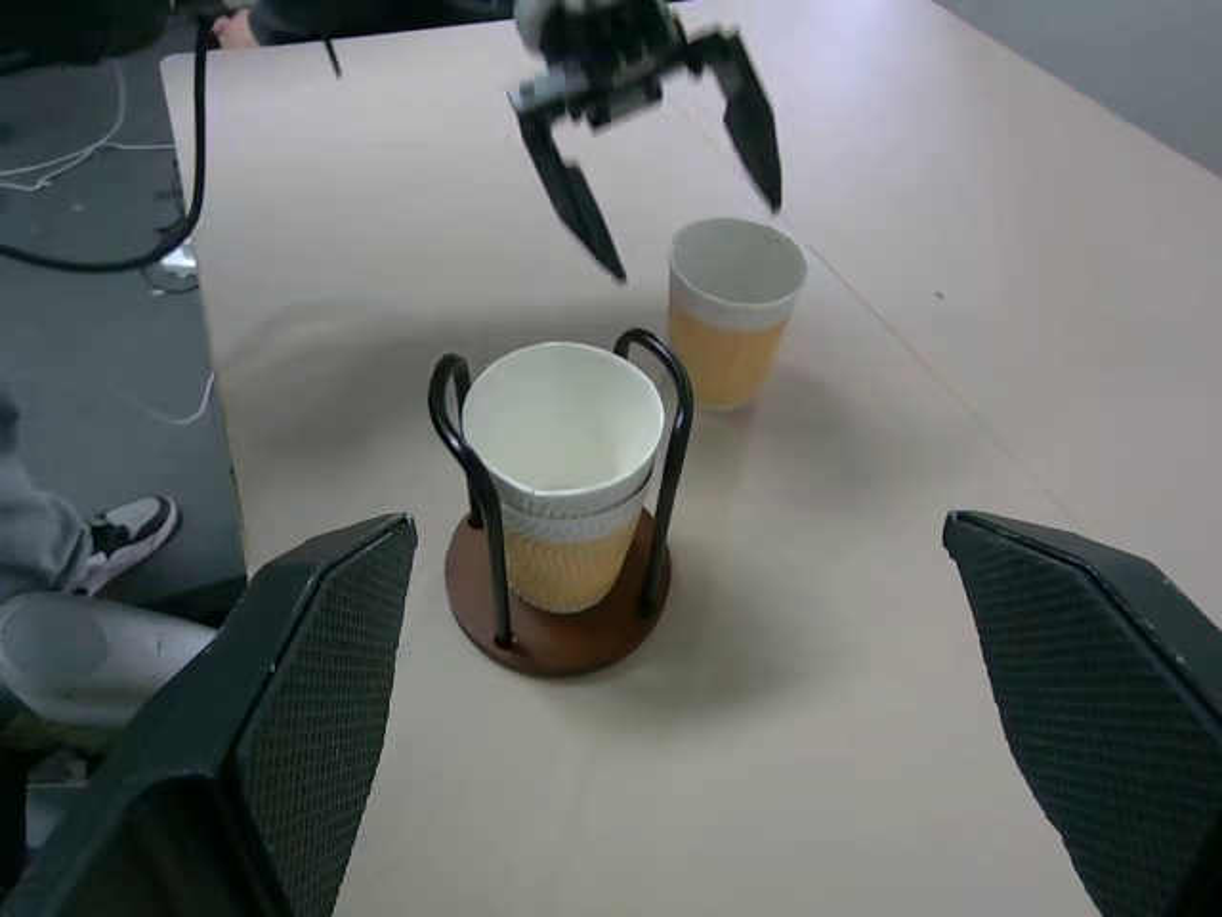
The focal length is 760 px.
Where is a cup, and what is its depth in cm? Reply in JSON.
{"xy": [736, 268], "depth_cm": 40.3}
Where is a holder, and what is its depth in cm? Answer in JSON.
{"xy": [531, 640], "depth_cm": 32.3}
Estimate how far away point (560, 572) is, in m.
0.299
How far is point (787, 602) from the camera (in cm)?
35.1
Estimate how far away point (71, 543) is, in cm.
106.8
